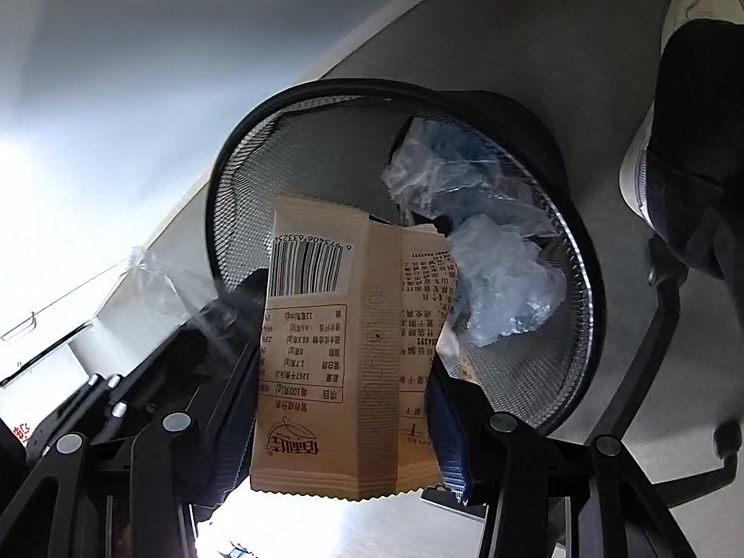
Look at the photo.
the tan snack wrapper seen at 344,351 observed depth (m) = 0.108
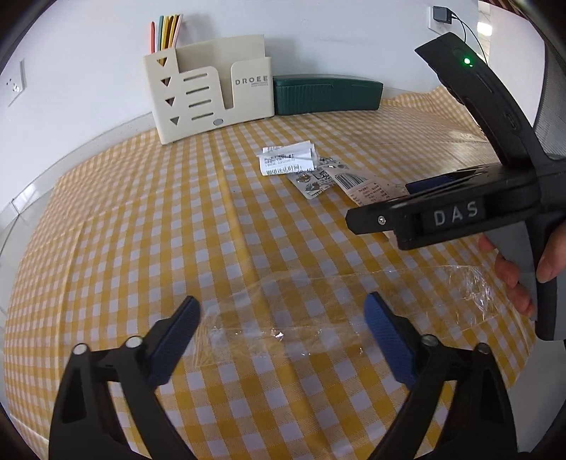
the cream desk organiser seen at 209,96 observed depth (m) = 0.280
